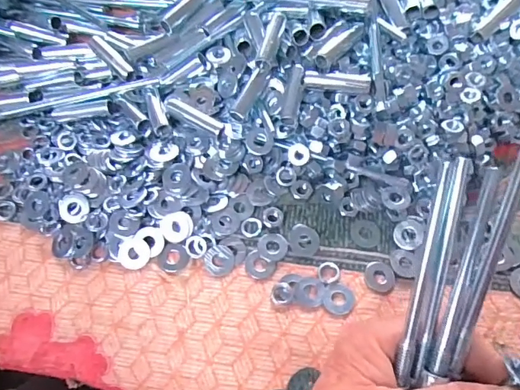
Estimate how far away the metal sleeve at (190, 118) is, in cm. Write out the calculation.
Endpoints: (164, 102), (222, 131)
Real size ≈ 4.4 cm
Size in pixels = √((222 - 164)² + (131 - 102)²) = 65 px
Focal length ≈ 430 px
Distance from the camera = focal length · real size / size in pixels = 430 · 4.4 / 65 = 29.1 cm
